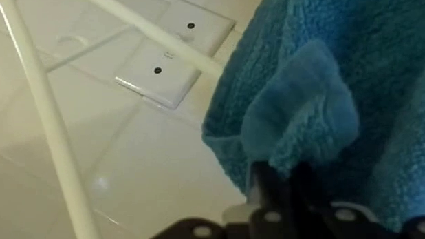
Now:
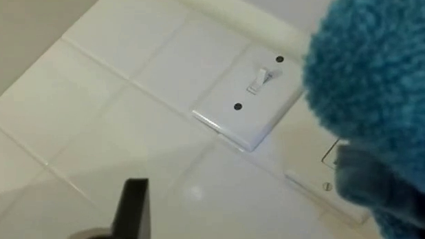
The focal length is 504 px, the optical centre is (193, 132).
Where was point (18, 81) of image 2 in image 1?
out of view
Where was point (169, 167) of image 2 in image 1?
[100, 131]
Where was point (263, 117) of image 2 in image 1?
[182, 77]
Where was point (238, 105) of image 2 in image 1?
[158, 69]
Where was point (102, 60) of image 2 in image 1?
[19, 36]
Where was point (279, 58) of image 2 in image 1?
[190, 25]
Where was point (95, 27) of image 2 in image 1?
[8, 5]
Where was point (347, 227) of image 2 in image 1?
hidden
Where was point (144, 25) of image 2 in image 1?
[57, 1]
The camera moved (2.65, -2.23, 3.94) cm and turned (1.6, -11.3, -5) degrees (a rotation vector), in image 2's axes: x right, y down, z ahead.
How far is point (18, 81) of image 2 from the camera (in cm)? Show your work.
In image 1: out of view, so can't triangulate
Depth by eye ≈ 53.0 cm
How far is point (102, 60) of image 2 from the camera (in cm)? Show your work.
In image 1: (19, 36)
Lens distortion: small
Corrected for the turn = (19, 36) rotated by (-1.6, 11.3, 5) degrees = (133, 45)
Shift in x = 133 − 102 = 31 px
Pixels from centre = 133 − 193 = -60 px
Depth = (focal length × move right − pixels from centre × move ahead) / shift = (504 × 2.65 − (-60) × 3.94) / 31 = (1335.6 − (-236.4)) / 31 = 1572 / 31 = 50.7 cm
